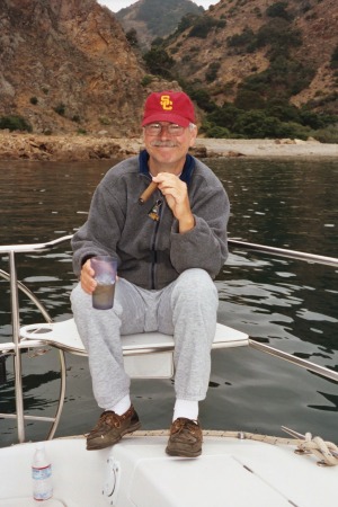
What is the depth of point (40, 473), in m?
2.39
